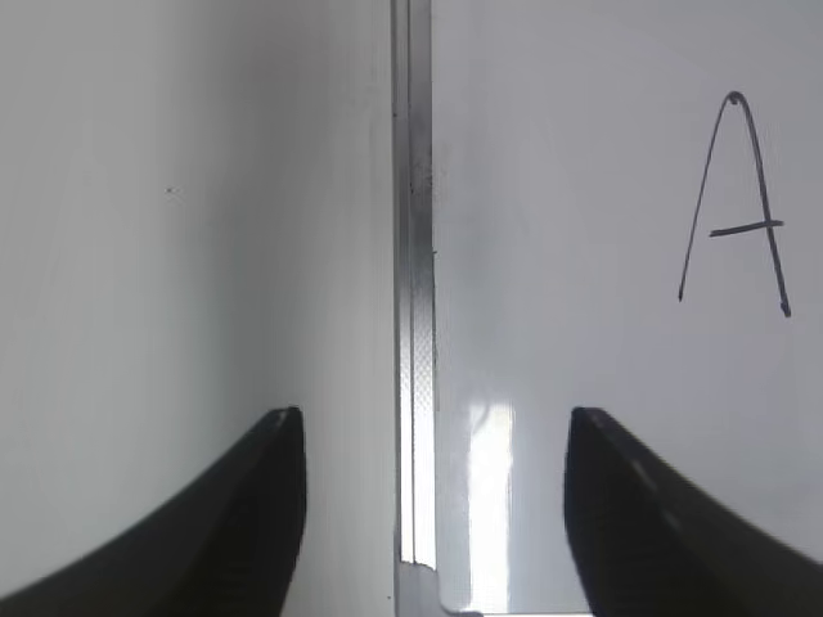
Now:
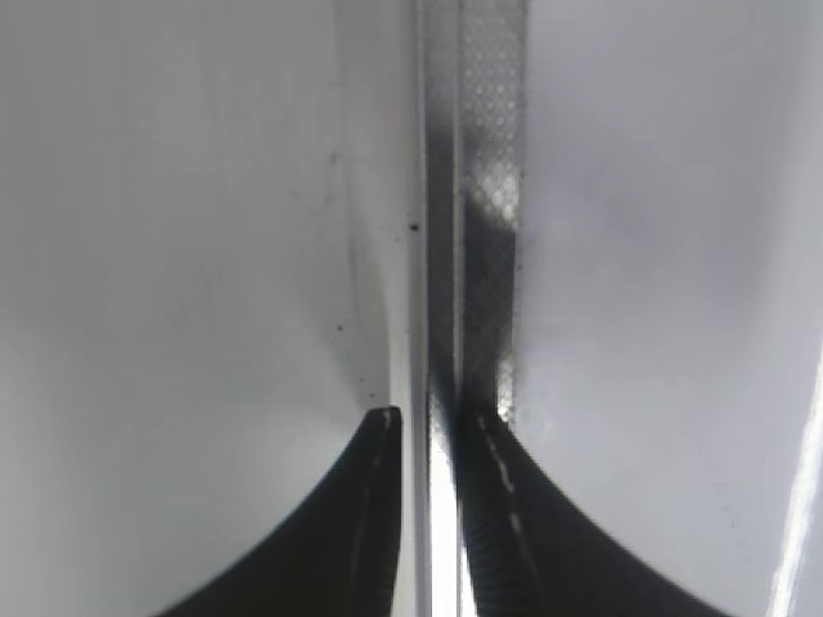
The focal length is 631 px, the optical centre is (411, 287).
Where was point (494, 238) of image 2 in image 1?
[424, 117]
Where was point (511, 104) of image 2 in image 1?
[428, 69]
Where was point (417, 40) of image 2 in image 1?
[397, 49]
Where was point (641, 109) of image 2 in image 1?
[471, 72]
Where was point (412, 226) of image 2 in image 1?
[395, 113]
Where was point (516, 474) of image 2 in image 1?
on the gripper
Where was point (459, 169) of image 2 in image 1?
[411, 91]
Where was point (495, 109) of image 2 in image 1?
[423, 71]
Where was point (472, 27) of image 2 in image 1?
[414, 45]
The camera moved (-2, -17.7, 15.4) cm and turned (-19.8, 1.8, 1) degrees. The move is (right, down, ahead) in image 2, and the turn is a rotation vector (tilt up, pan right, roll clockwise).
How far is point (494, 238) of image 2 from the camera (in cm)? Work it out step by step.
In image 1: (424, 117)
Lens distortion: small
Corrected for the turn = (424, 117) rotated by (19.8, -1.8, -1) degrees = (399, -153)
Disparity in y = -153 - 238 = -391 px
Pixels from centre = -153 - 287 = -440 px
Depth = (focal length × move down - pixels from centre × move ahead) / disparity = (631 × (-17.7) - (-440) × 15.4) / (-391) = (-11168.7 - (-6776)) / (-391) = -4392.7 / (-391) = 11.2 cm
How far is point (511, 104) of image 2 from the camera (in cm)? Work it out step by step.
In image 1: (428, 69)
Lens distortion: small
Corrected for the turn = (428, 69) rotated by (19.8, -1.8, -1) degrees = (403, -221)
Disparity in y = -221 - 104 = -325 px
Pixels from centre = -221 - 287 = -508 px
Depth = (focal length × move down - pixels from centre × move ahead) / disparity = (631 × (-17.7) - (-508) × 15.4) / (-325) = (-11168.7 - (-7823.2)) / (-325) = -3345.5 / (-325) = 10.3 cm
